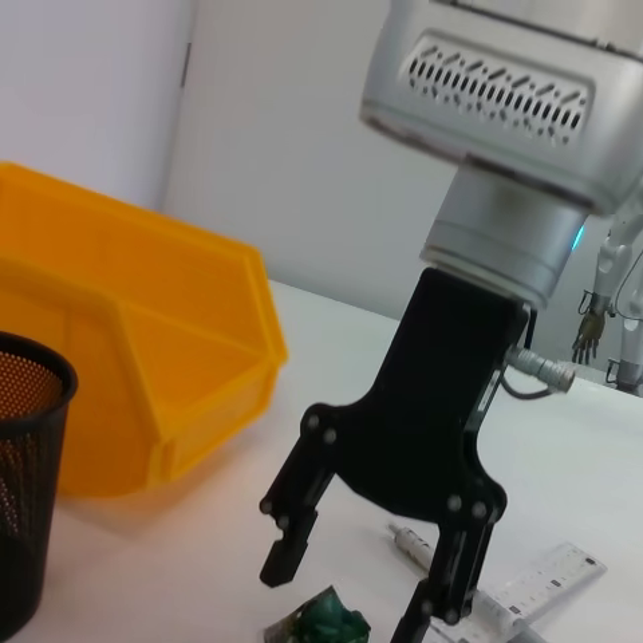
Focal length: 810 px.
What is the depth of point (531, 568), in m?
0.47
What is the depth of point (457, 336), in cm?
28.9
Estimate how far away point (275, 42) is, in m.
0.81
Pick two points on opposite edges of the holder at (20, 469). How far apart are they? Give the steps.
Actual size ≈ 11.2 cm
Edges: (38, 343), (38, 607)
Apparent size = 607 - 343 = 264 px
